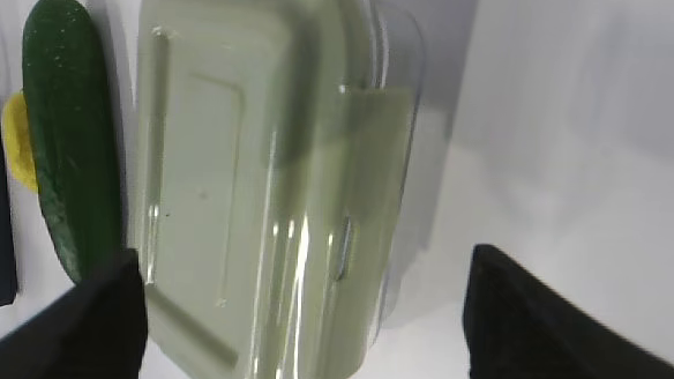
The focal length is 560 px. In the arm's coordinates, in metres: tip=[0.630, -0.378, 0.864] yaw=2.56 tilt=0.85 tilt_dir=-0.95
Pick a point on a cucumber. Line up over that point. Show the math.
Cucumber: at (65, 74)
Where the gripper would land: (480, 223)
Gap right in the picture ~ -0.237 m
Gap up in the picture ~ 0.046 m
Picture right, in the arm's axes = (cos(yaw), sin(yaw)) = (cos(2.56), sin(2.56)) = (-0.836, 0.549)
Picture up, in the arm's axes = (-sin(yaw), cos(yaw)) = (-0.549, -0.836)
Move = gap right * picture right + gap up * picture up = -0.237 * (-0.836, 0.549) + 0.046 * (-0.549, -0.836) = (0.173, -0.169) m
Goal = tip + move = (0.630, -0.378) + (0.173, -0.169) = (0.803, -0.547) m
Length of the move = sqrt(0.173**2 + (-0.169)**2) = 0.242 m
Lined up already (within 0.02 m)? 0.242 >= 0.02, so no
